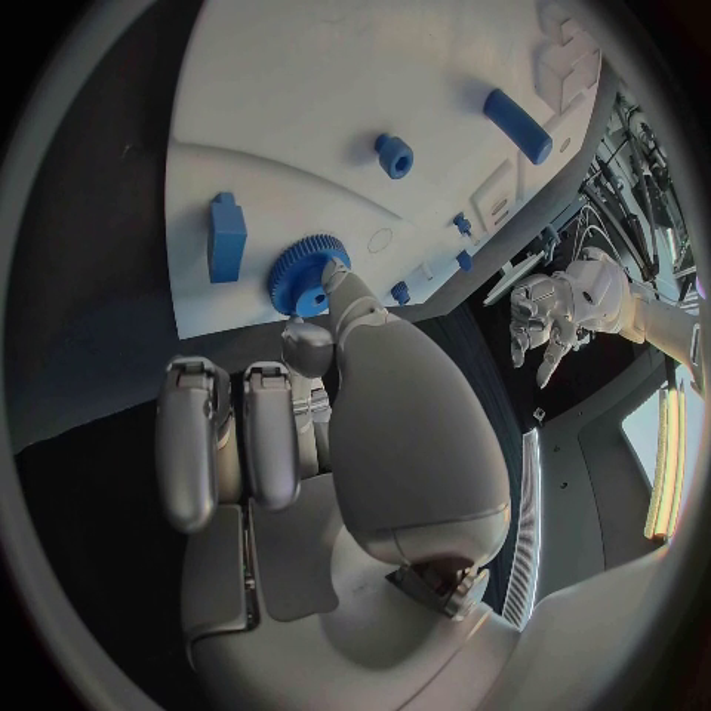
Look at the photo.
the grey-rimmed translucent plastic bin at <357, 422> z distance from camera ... not in the image
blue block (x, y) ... <225, 239>
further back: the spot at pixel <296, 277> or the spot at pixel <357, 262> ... the spot at pixel <357, 262>
